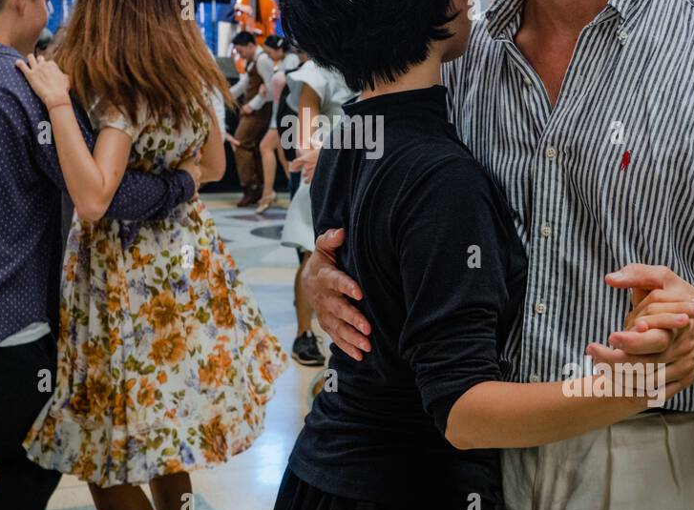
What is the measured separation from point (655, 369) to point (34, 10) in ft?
6.35

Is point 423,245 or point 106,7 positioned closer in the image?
point 423,245

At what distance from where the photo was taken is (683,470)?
1.43 m

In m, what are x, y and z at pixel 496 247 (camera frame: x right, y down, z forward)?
(0.18, -0.01, 1.25)

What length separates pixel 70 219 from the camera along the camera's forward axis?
287cm

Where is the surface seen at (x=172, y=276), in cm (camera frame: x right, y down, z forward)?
(-44, 5, 265)

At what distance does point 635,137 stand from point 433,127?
0.25 meters

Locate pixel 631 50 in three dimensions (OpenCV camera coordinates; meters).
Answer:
(0.37, -0.26, 1.35)

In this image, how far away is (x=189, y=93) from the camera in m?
2.58

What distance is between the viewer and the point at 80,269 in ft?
8.65

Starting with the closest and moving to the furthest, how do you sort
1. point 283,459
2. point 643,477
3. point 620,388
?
point 620,388, point 643,477, point 283,459

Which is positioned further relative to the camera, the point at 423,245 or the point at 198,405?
the point at 198,405

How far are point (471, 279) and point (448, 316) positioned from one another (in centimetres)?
5

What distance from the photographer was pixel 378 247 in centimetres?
129

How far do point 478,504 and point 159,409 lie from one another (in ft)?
4.44

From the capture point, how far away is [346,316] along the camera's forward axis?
138 cm

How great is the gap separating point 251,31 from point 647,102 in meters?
11.7

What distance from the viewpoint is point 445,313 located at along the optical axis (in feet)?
3.90

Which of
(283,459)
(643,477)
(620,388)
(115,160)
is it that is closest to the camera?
(620,388)

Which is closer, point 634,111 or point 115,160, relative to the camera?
point 634,111

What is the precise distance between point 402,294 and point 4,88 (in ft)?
4.64

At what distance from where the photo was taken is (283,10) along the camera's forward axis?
1395mm

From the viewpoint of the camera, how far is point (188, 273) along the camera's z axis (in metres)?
2.68
